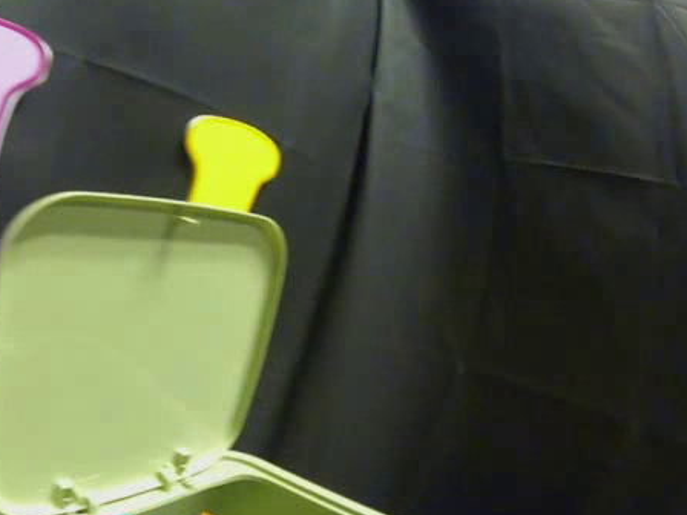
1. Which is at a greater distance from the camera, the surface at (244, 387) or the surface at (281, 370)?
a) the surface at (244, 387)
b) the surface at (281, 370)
b) the surface at (281, 370)
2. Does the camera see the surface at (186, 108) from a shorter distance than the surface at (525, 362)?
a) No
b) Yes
b) Yes
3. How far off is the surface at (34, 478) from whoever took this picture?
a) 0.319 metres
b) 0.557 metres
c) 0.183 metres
c) 0.183 metres
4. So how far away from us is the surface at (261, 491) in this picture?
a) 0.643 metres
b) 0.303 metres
b) 0.303 metres
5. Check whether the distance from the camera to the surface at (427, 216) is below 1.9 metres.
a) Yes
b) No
a) Yes
